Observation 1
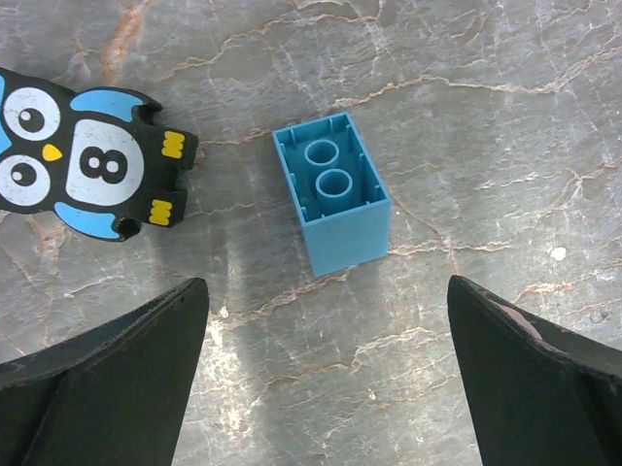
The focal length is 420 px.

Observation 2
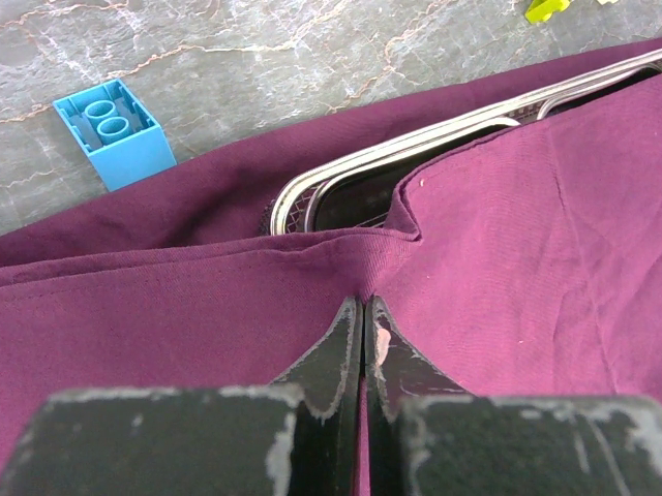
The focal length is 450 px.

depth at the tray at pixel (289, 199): 19.8 centimeters
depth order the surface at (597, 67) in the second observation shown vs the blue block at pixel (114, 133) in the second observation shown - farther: the surface at (597, 67) in the second observation shown
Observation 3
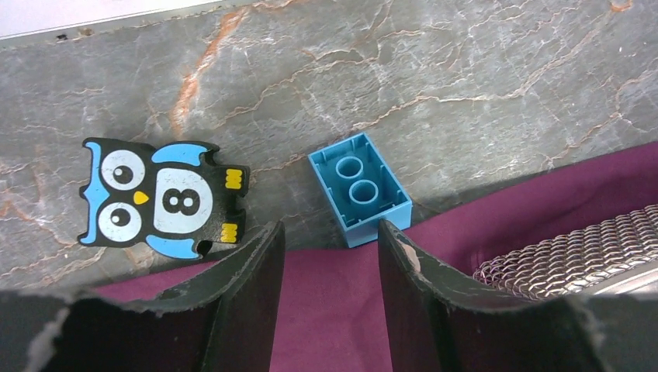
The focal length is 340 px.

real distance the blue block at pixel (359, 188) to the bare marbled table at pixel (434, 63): 8.3 centimeters
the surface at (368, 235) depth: 15.2 centimeters
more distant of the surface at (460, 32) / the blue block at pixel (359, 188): the surface at (460, 32)
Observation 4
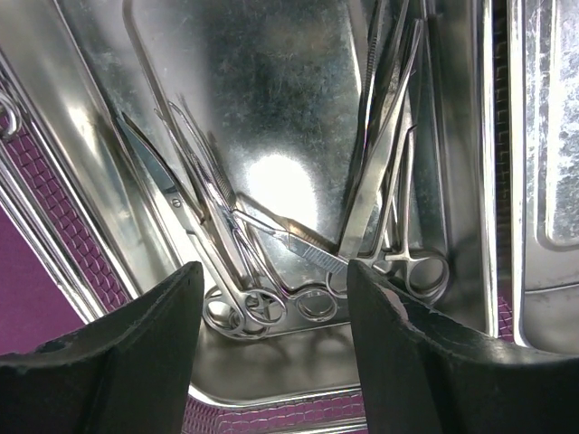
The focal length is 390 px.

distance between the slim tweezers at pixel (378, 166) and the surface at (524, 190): 5.7 centimeters
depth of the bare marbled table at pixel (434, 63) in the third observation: 17.7 centimeters
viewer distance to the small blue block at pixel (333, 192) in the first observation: 15.8 centimeters
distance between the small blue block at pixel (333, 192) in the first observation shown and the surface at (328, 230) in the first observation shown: 1.9 centimeters
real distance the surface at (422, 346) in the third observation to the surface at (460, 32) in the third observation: 16.5 centimeters
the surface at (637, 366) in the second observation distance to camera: 29.0 centimeters
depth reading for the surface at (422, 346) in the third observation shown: 7.4 centimeters
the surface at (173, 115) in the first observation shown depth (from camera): 16.7 centimeters
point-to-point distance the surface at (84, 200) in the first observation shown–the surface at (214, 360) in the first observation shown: 8.5 centimeters
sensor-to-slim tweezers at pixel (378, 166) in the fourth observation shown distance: 17.7 centimeters
